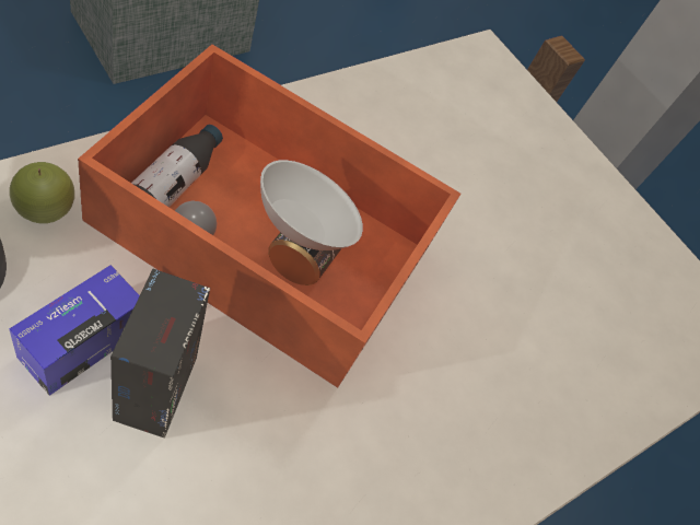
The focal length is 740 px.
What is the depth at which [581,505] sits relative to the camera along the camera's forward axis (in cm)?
184.9

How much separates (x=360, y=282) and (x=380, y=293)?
2.9 centimetres

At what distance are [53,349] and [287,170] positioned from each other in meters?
0.338

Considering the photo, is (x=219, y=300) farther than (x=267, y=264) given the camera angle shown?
No

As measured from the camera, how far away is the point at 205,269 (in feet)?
2.756

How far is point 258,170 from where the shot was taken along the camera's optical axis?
1.021 m

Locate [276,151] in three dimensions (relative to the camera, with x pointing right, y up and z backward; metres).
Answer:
(-0.104, 0.156, -1.031)

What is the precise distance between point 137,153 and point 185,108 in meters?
0.101

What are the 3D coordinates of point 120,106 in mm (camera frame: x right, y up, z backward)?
(-681, 463, -2160)

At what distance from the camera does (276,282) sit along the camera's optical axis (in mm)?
791

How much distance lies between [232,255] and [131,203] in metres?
0.135

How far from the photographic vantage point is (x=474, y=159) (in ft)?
3.753

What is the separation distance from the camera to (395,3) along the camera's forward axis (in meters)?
2.757

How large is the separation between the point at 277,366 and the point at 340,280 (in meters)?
0.151

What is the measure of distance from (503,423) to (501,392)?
0.042 m

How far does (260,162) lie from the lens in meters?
1.029

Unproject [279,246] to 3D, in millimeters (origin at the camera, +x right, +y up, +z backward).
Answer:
(-86, 19, -891)

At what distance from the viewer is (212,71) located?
98.3 cm

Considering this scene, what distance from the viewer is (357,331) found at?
0.784 m
